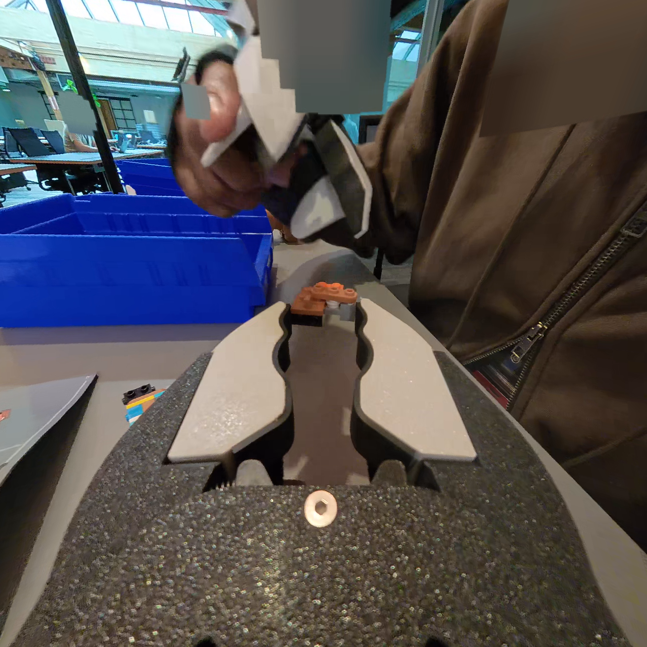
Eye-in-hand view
In this picture, how far from the camera is the surface at x=113, y=175? Answer: 1217 mm
The surface at x=553, y=535: more than 95 mm from the lens or not? Answer yes or no. Answer: no
With the surface at x=234, y=269 as zero, what's the depth of the surface at x=81, y=50? Answer: 4440 mm
Could you work out the distance between the surface at x=553, y=535 and the surface at x=267, y=171? Answer: 215 mm
Measure the straight-line distance from the surface at x=113, y=175 to the surface at x=234, y=269. Answer: 1416 mm
Give the depth of the surface at x=459, y=32 relative to the camera. Answer: 255 mm
What's the camera's distance to the surface at x=508, y=208? Answer: 233 mm
